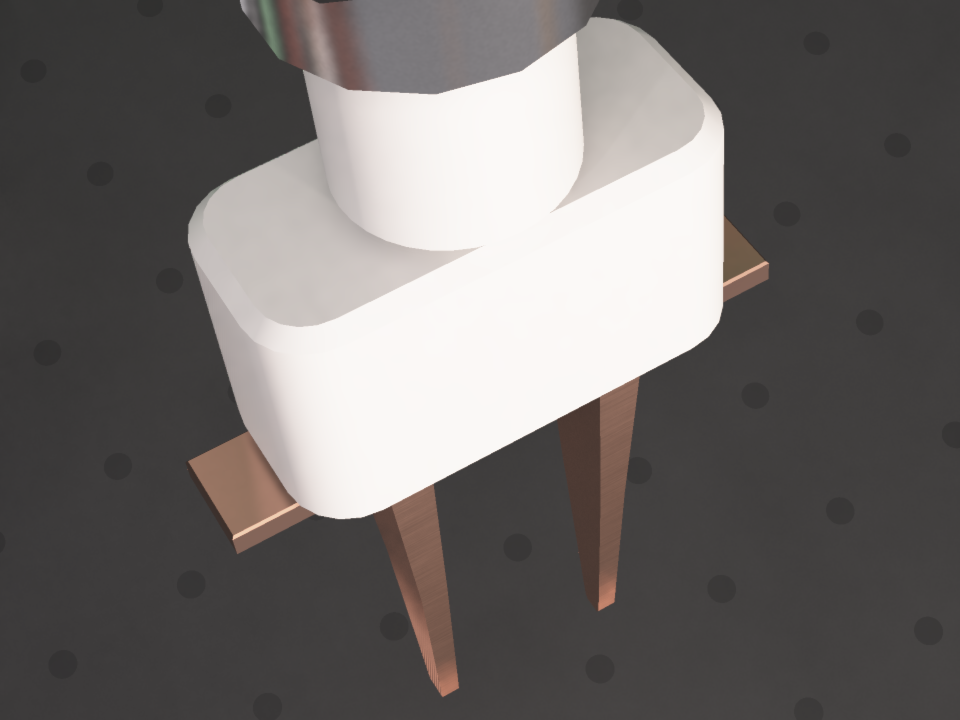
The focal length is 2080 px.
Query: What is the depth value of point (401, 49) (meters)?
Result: 0.312 m
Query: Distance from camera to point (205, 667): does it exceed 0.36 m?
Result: Yes
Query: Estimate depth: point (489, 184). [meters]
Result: 0.347 m
